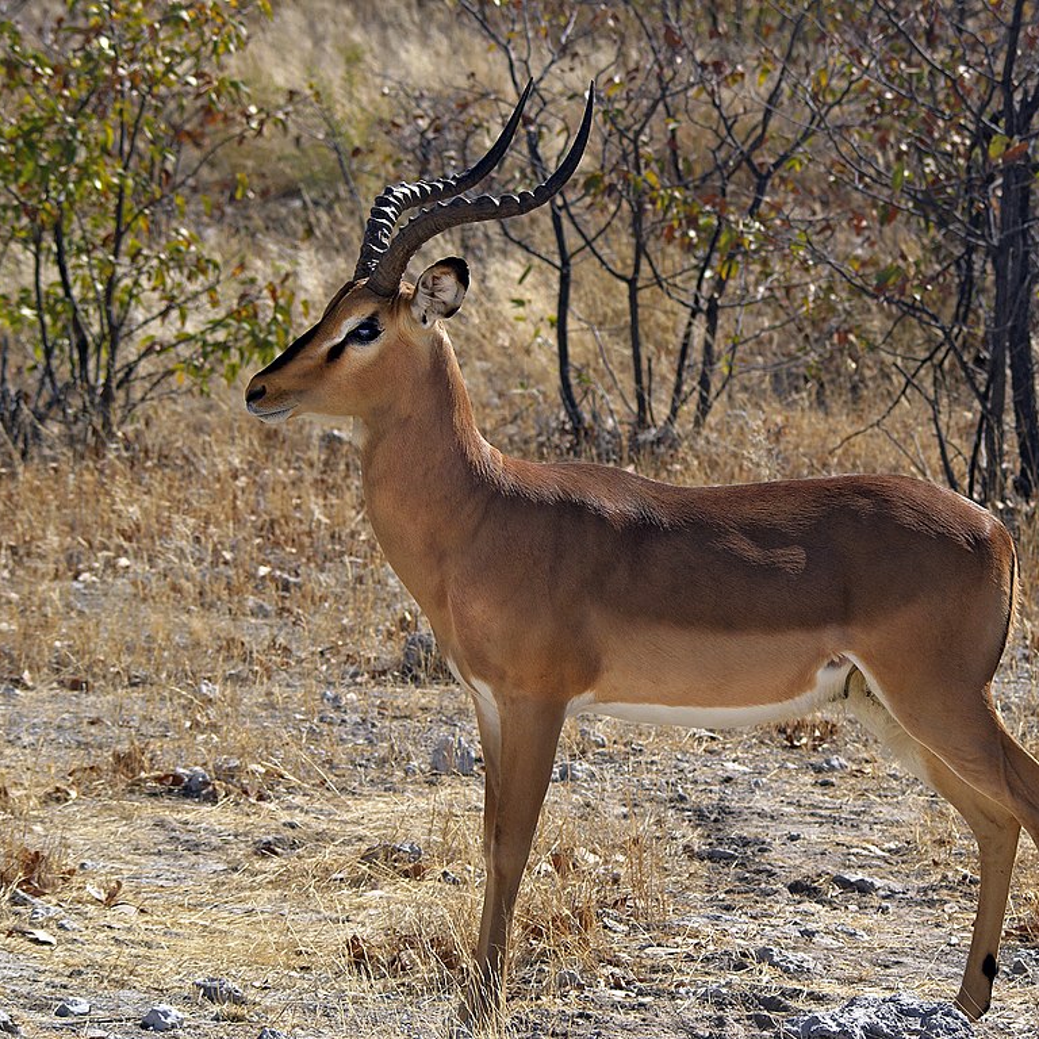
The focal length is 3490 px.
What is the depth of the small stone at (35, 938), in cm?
1064.8
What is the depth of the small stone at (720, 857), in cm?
1239.8
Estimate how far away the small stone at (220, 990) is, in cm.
985.9
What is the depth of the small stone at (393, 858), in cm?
1210.9
